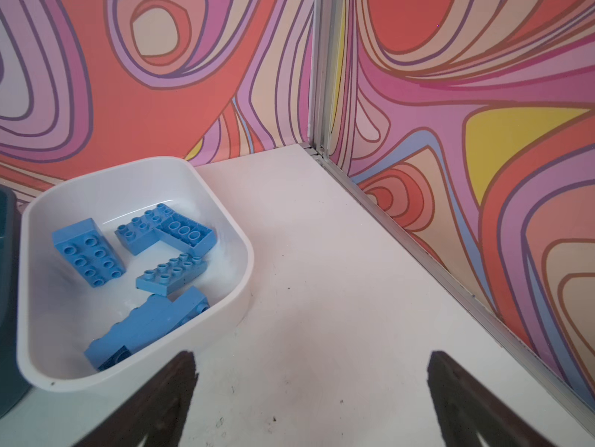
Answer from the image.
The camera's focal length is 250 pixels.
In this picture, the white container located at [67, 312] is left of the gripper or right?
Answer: Left.
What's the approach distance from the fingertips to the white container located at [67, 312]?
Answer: About 103 mm.
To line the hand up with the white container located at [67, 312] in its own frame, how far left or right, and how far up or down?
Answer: Left 208 mm; down 77 mm.
